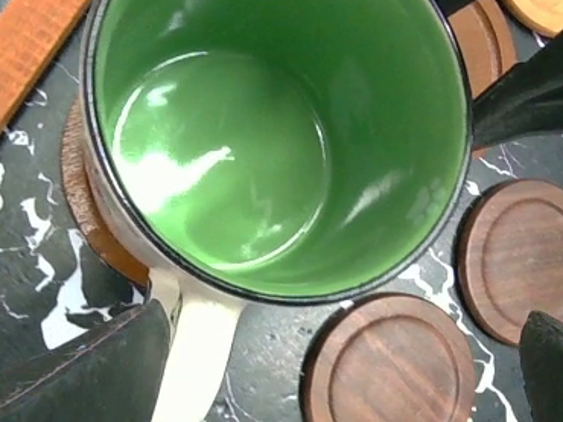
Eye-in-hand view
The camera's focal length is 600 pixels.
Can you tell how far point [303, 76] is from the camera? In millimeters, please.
~220 millimeters.

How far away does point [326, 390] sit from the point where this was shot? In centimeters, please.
~26.5 centimeters.

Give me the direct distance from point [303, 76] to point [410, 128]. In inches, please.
~2.1 inches.

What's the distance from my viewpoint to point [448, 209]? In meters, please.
~0.158 meters.

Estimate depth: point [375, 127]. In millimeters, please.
~200 millimeters.

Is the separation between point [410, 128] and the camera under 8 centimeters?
No.

